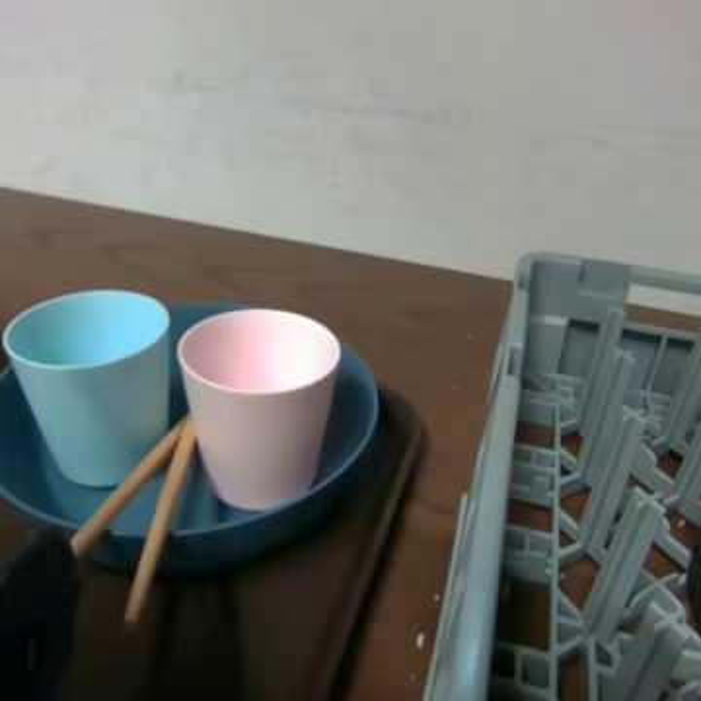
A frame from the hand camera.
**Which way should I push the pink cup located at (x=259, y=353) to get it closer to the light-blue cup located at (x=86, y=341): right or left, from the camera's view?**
left

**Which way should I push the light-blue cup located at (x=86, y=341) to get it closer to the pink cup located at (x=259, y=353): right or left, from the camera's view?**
right

